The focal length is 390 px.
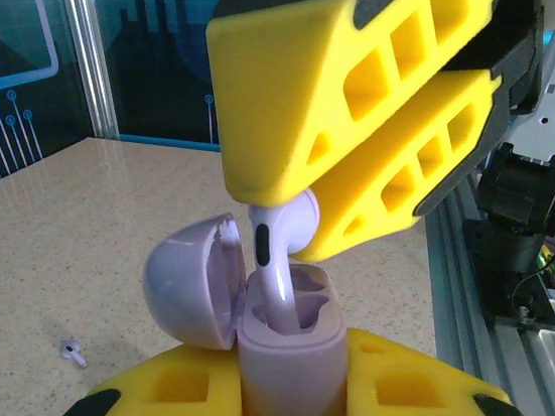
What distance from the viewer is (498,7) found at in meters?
0.10

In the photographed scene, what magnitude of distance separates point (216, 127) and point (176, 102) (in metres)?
0.10

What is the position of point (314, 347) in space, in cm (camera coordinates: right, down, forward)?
(0.6, 2.2, 6.2)

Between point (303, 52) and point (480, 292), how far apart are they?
0.43 metres

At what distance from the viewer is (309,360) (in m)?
0.06

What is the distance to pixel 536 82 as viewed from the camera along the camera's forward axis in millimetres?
123

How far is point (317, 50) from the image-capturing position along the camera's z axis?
6.1cm

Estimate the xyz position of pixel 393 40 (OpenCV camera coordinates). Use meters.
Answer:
(0.022, -0.032, 0.075)

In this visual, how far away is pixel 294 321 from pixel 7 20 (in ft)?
2.69

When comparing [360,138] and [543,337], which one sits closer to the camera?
[360,138]

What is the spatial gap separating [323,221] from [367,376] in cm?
3.2

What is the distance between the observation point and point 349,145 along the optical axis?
0.07 metres

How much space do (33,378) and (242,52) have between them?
0.38m

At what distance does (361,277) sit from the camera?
453 mm

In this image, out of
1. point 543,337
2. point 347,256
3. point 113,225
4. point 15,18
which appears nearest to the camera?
point 543,337

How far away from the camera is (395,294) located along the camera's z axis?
42.7 cm

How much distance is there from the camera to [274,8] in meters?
0.07

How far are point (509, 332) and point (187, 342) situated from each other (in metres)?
0.41

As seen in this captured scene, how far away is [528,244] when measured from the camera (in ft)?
1.36

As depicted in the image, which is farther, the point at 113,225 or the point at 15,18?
the point at 15,18

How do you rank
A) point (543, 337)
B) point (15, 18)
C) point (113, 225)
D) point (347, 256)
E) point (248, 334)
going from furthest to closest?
1. point (15, 18)
2. point (113, 225)
3. point (347, 256)
4. point (543, 337)
5. point (248, 334)

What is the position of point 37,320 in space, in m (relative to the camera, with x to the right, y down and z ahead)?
(-0.240, 0.113, 0.397)

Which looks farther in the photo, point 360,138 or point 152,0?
point 152,0
